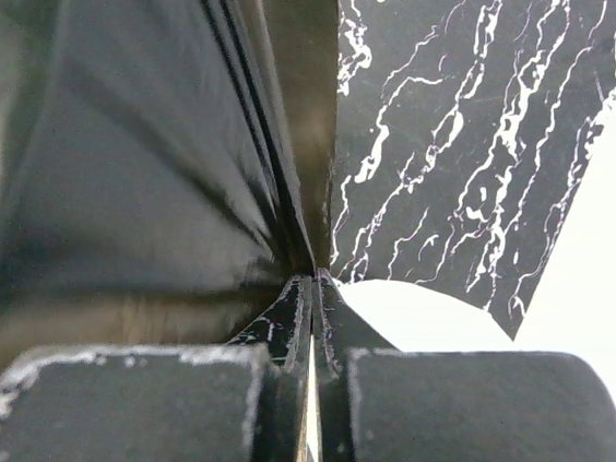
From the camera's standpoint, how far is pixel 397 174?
354 mm

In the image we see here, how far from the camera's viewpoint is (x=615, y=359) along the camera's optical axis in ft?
1.250

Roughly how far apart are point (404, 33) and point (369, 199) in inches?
5.61

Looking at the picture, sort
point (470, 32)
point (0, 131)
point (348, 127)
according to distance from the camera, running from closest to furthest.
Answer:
1. point (0, 131)
2. point (348, 127)
3. point (470, 32)

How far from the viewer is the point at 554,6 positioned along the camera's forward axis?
1.289 feet

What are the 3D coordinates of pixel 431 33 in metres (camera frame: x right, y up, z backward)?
(0.106, 0.169, -0.358)

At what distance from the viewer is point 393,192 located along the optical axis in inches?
13.95

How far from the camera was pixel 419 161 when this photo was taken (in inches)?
14.16

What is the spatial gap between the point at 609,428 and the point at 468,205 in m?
0.366

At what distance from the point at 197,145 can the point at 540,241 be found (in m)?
0.329

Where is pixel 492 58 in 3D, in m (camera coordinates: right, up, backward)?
(0.166, 0.155, -0.376)

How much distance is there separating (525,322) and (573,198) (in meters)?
0.131

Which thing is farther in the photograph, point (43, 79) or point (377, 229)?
point (377, 229)

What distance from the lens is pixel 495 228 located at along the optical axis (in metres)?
0.384

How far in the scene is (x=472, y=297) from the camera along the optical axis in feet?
1.246

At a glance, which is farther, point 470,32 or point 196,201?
point 470,32

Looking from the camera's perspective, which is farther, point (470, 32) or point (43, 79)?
point (470, 32)

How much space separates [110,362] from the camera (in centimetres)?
3.5

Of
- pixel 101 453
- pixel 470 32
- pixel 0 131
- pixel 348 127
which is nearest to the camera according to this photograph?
pixel 101 453

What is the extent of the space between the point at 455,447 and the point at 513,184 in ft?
1.327

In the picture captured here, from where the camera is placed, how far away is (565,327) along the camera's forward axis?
410 millimetres

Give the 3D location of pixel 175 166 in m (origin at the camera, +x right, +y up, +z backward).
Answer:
(-0.074, 0.036, -0.238)

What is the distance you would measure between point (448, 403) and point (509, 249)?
398 mm
